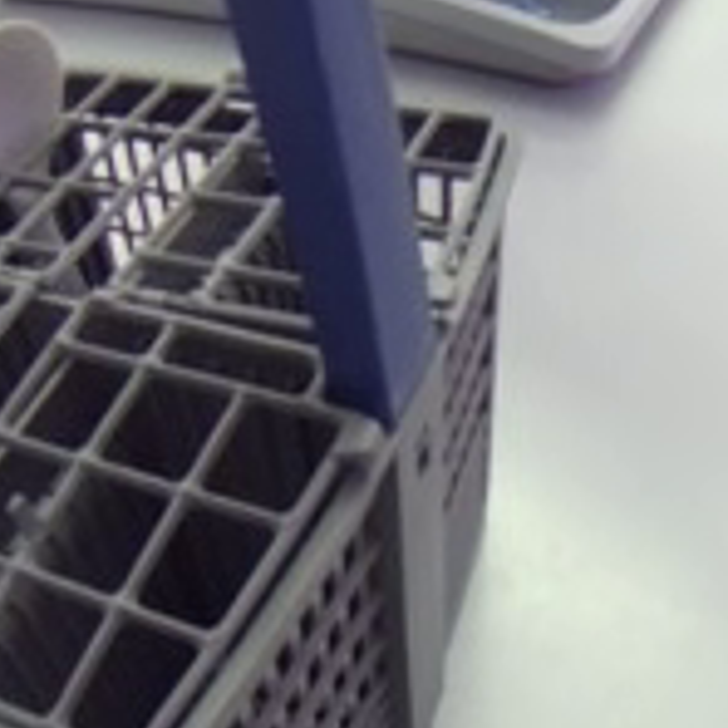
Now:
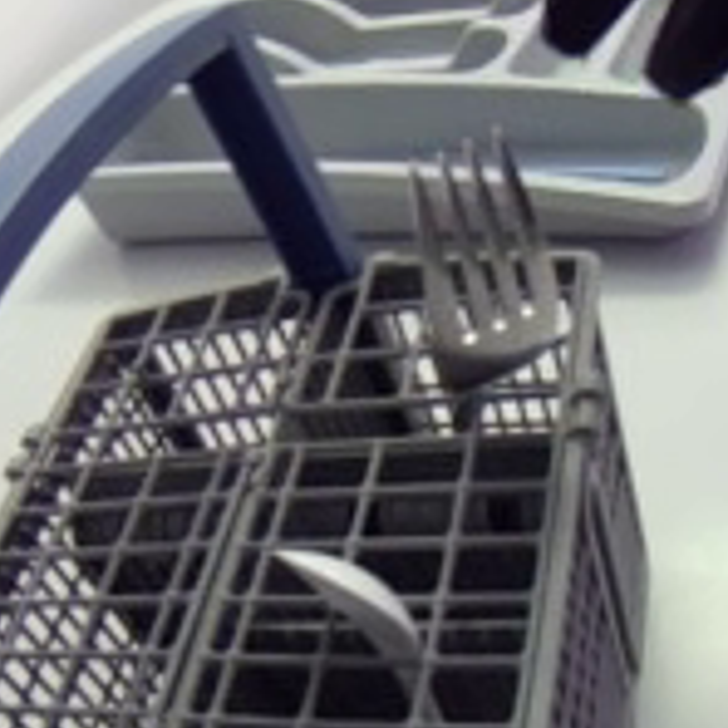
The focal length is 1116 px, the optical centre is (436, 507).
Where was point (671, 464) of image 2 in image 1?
[507, 308]
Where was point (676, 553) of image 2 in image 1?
[493, 396]
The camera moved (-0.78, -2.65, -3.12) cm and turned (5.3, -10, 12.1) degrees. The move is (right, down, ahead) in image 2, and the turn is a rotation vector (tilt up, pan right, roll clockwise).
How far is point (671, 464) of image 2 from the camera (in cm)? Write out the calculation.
Same point in image 1: (507, 308)
Lens distortion: small
Corrected for the turn = (507, 308) rotated by (-5.3, 10, -12.1) degrees = (670, 378)
Parallax in y = 378 − 464 = -86 px
Pixels from centre = 378 − 507 = -129 px
Depth = (focal length × move down − pixels from centre × move ahead) / parallax = (1116 × (-2.65) − (-129) × (-3.12)) / (-86) = (-2957.4 − 402.48) / (-86) = -3359.88 / (-86) = 39.1 cm
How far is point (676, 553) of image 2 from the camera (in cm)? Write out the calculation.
Same point in image 1: (493, 396)
Lens distortion: small
Corrected for the turn = (493, 396) rotated by (-5.3, 10, -12.1) degrees = (676, 467)
Parallax in y = 467 − 553 = -86 px
Pixels from centre = 467 − 507 = -40 px
Depth = (focal length × move down − pixels from centre × move ahead) / parallax = (1116 × (-2.65) − (-40) × (-3.12)) / (-86) = (-2957.4 − 124.8) / (-86) = -3082.2 / (-86) = 35.8 cm
